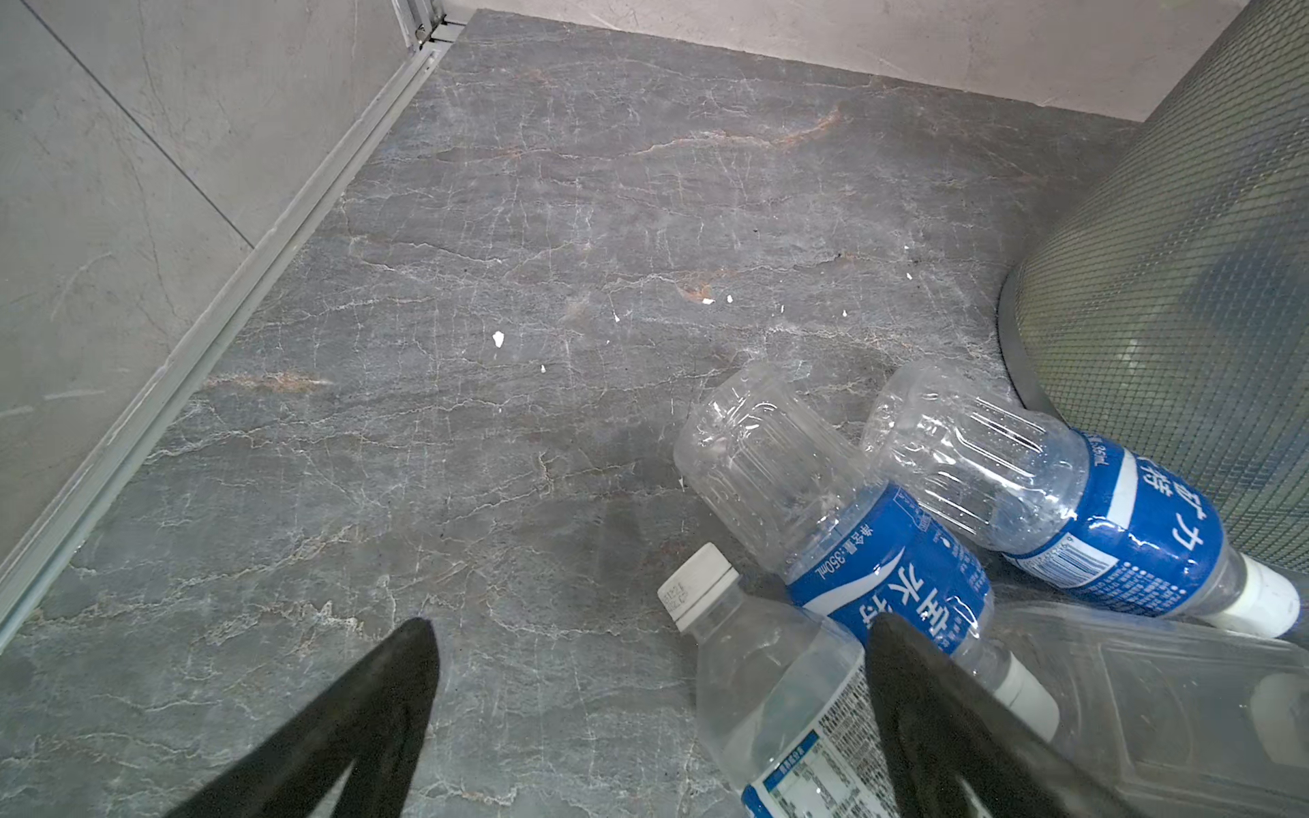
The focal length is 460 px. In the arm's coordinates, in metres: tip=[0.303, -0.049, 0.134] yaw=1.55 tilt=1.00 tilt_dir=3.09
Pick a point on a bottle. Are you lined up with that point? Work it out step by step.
Bottle: at (1093, 518)
Spot straight below the gripper: (638, 665)
Error right in the picture ~ 0.176 m
Error up in the picture ~ 0.044 m
Picture right, in the arm's axes = (cos(yaw), sin(yaw)) = (cos(1.55), sin(1.55)) = (0.021, 1.000)
Picture up, in the arm's axes = (-sin(yaw), cos(yaw)) = (-1.000, 0.021)
Move = error right * picture right + error up * picture up = 0.176 * (0.021, 1.000) + 0.044 * (-1.000, 0.021) = (-0.040, 0.177) m
New position = tip + move = (0.303, -0.049) + (-0.040, 0.177) = (0.263, 0.128) m
Distance to move = sqrt((-0.040)**2 + 0.177**2) = 0.181 m
Lined up (within 0.02 m)? 0.181 >= 0.02, so no
